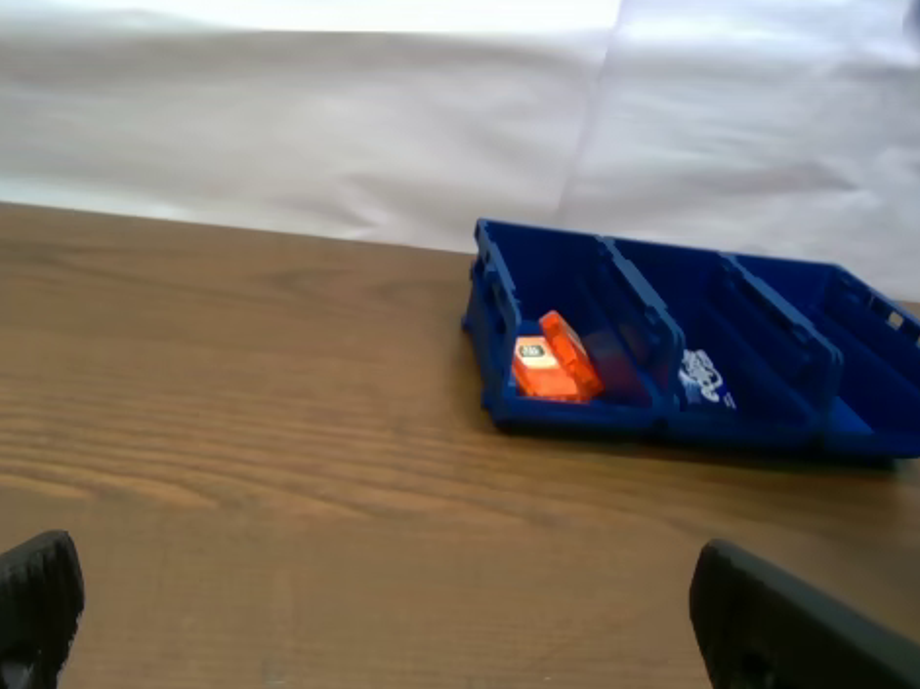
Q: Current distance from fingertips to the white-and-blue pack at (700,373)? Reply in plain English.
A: Something like 396 millimetres.
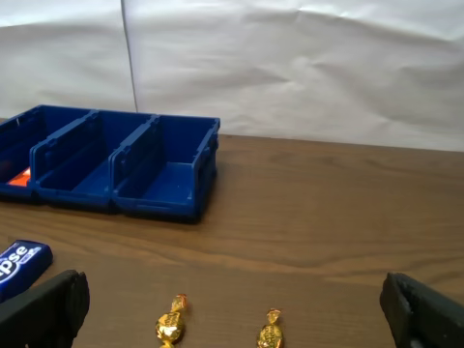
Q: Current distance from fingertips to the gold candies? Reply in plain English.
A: Something like 192 millimetres.
